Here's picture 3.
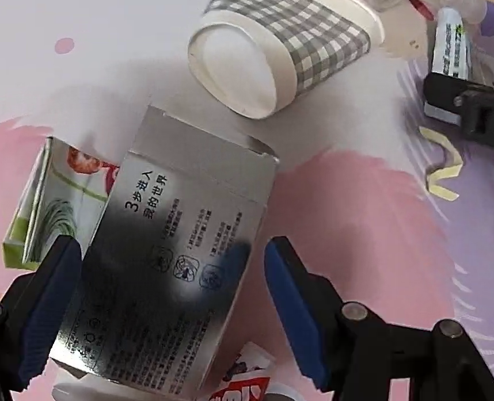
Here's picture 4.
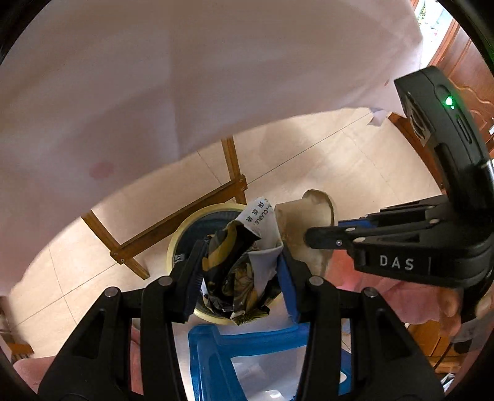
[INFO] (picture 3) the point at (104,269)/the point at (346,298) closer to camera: the point at (104,269)
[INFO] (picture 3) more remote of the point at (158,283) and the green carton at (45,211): the green carton at (45,211)
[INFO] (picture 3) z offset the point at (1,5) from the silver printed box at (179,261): 55 mm
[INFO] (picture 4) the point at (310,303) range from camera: 63 mm
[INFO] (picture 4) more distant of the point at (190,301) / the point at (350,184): the point at (350,184)
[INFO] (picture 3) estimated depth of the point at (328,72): 187 mm
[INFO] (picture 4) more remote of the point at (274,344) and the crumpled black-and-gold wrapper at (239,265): the point at (274,344)
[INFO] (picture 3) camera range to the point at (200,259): 128 mm
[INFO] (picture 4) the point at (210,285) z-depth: 95 mm
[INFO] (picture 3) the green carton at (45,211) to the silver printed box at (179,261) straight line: 70 mm
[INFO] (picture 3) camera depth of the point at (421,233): 186 mm
